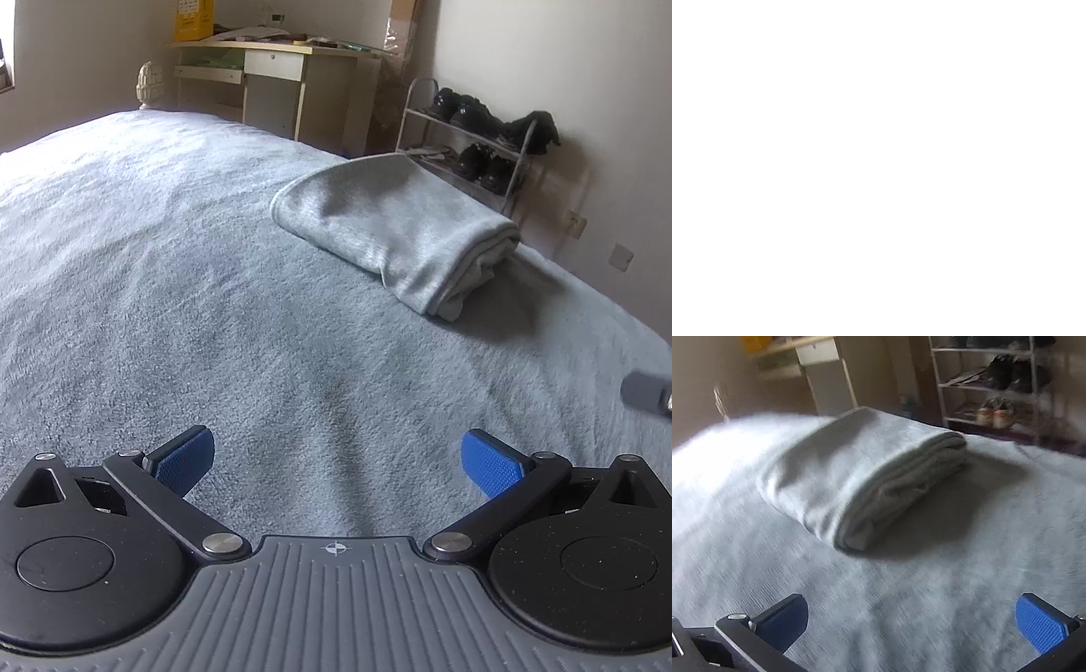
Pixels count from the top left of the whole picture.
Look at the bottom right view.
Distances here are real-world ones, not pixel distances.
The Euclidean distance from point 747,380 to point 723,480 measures 1311 mm.
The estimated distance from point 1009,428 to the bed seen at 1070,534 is 1030 mm.
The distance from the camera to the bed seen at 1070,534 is 297 mm.
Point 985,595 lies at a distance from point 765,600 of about 222 mm.
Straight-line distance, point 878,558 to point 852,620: 79 mm.
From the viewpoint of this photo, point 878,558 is 339 mm away.
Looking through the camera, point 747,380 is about 1683 mm away.
